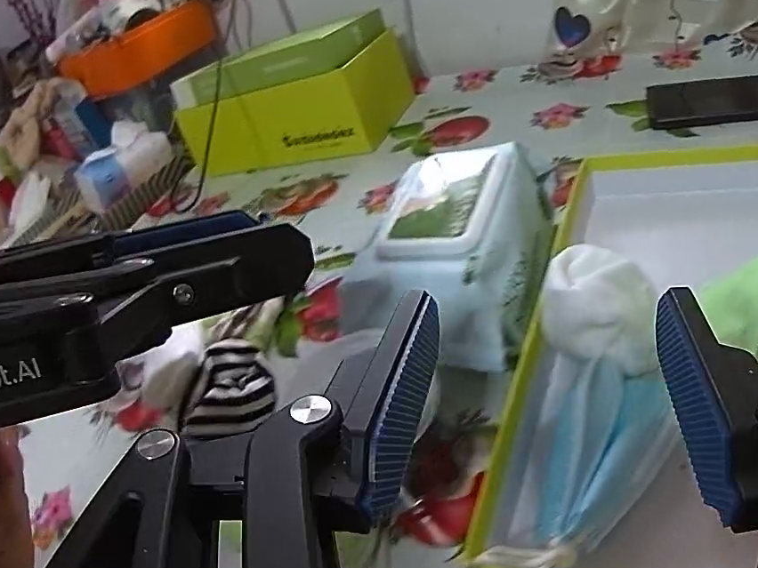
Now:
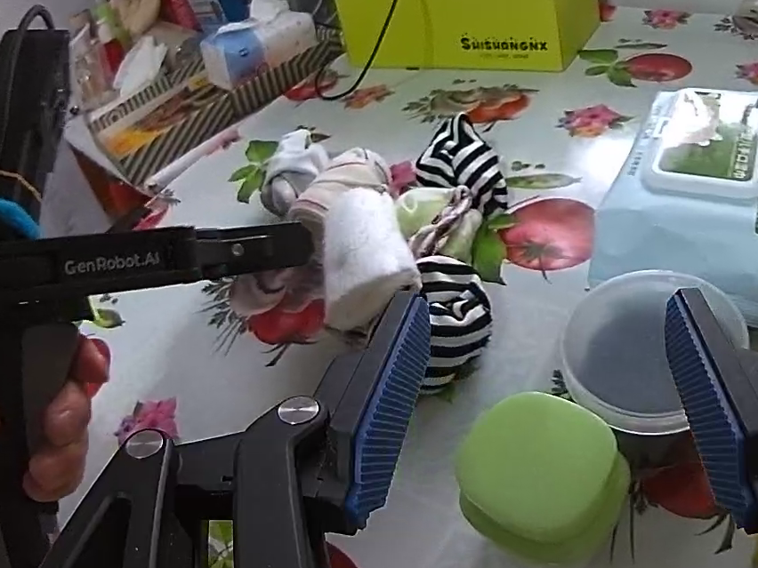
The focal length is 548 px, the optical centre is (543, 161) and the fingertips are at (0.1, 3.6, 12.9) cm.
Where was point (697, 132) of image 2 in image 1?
[427, 198]
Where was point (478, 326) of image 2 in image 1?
[259, 395]
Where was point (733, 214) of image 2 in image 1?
[444, 270]
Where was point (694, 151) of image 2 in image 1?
[421, 216]
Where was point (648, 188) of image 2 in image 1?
[378, 258]
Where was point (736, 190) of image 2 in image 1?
[449, 247]
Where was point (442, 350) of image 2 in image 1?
[229, 417]
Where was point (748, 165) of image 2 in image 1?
[465, 220]
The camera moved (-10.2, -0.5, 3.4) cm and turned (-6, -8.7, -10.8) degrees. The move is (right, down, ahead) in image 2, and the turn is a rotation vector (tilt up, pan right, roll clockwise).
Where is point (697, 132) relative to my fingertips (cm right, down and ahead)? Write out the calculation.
Same point in image 1: (427, 198)
Lens distortion: small
With the camera's turn undone = (427, 198) rotated by (6, 8.7, 10.8) degrees = (512, 126)
Disparity in x = 512 − 697 = -185 px
Pixels from centre = 512 − 543 = -31 px
Depth = (focal length × move right − pixels from centre × move ahead) ÷ disparity = (548 × (-10.2) − (-31) × 3.4) ÷ (-185) = (-5589.6 − (-105.4)) ÷ (-185) = -5484.2 ÷ (-185) = 29.6 cm
Right of the camera ≈ 8.6 cm
Down from the camera ≈ -1.6 cm
From the fingertips = (right, down, depth) − fingertips = (8.6, -1.6, 29.6) − (0.1, 3.6, 12.9) = (8.5, -5.2, 16.7) cm
Between the fingers? no
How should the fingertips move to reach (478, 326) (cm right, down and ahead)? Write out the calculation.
Same point in image 1: (259, 395)
Lens distortion: too large to triangulate
Estimated depth ≈ 24.0 cm
Right of the camera ≈ -3.0 cm
Down from the camera ≈ 7.5 cm
From the fingertips = (right, down, depth) − fingertips = (-3.0, 7.5, 24.0) − (0.1, 3.6, 12.9) = (-3.1, 3.9, 11.1) cm
Between the fingers? no
